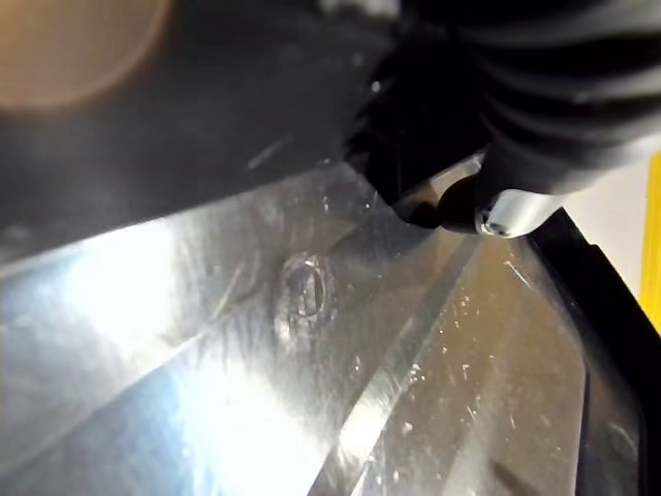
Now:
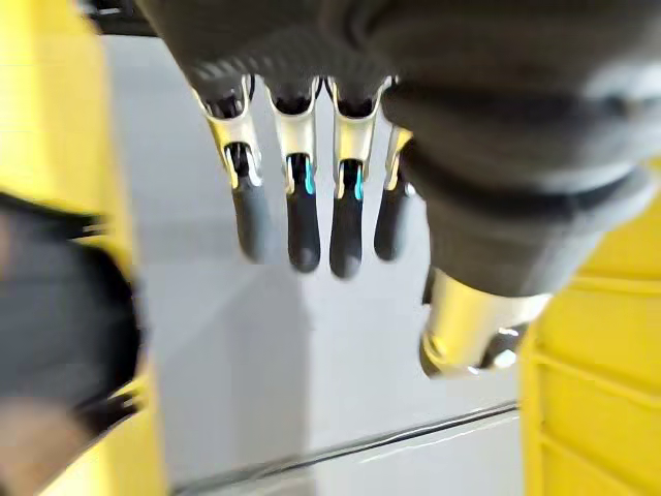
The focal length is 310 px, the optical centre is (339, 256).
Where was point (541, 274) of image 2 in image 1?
moved
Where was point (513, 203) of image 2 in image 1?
on the gripper
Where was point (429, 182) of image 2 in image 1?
on the gripper
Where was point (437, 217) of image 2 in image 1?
on the gripper
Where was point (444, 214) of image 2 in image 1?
on the gripper
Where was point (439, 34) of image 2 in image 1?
on the gripper
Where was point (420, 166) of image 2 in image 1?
on the gripper
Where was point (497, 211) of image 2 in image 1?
on the gripper
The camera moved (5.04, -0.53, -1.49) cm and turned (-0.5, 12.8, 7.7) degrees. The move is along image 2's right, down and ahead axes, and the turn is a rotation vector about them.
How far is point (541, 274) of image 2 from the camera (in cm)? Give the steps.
In image 1: it moved, so can't triangulate
Estimated depth ~ 7.6 cm
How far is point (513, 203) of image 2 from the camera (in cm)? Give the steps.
In image 1: it moves with the camera, so can't triangulate
Estimated depth ~ 6.2 cm
